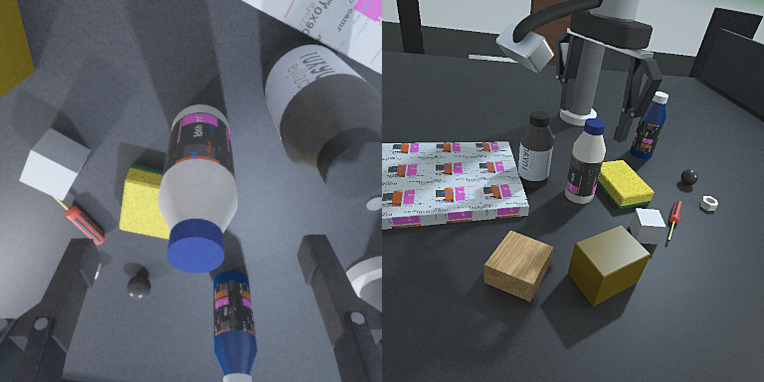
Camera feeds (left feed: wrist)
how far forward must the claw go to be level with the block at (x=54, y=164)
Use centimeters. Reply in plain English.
Along the tool axis, the block at (x=54, y=164) sits beyond the tool tip by 10.1 cm.

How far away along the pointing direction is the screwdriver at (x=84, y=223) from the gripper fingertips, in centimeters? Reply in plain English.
Along the tool axis, the screwdriver at (x=84, y=223) sits beyond the tool tip by 12.4 cm.

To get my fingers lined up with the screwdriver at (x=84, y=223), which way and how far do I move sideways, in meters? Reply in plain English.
The sideways correction needed to align the end effector with the screwdriver at (x=84, y=223) is 0.122 m left.

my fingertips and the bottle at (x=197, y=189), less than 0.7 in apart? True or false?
false

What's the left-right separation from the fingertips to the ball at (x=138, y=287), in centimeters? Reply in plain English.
With respect to the gripper tips, the lateral displacement of the ball at (x=138, y=287) is 7.6 cm left.

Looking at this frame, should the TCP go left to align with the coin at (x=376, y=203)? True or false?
false

